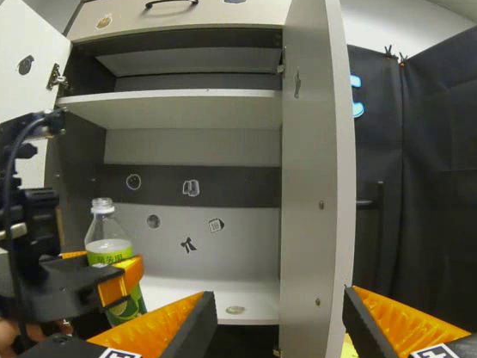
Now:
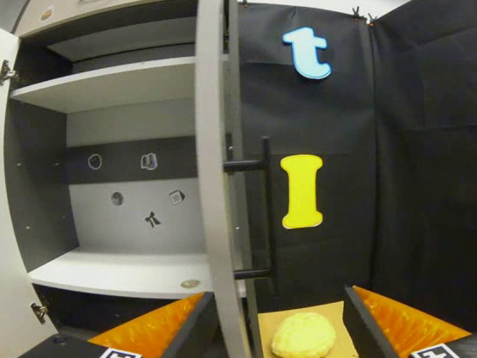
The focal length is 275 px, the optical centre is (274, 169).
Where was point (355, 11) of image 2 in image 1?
[387, 50]
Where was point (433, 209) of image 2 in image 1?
[454, 246]
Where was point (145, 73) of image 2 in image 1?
[208, 101]
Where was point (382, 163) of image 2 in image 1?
[407, 201]
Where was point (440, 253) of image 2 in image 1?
[458, 288]
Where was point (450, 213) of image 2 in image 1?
[471, 250]
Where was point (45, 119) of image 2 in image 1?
[85, 132]
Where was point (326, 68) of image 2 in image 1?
[359, 107]
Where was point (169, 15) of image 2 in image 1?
[229, 42]
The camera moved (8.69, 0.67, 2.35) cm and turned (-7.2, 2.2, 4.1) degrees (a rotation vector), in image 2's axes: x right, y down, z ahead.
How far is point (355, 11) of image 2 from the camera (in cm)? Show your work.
Same point in image 1: (387, 50)
Lens distortion: too large to triangulate
Depth by eye ≈ 122.4 cm
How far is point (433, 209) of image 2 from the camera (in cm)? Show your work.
Same point in image 1: (454, 246)
Lens distortion: too large to triangulate
Depth by eye ≈ 90.5 cm
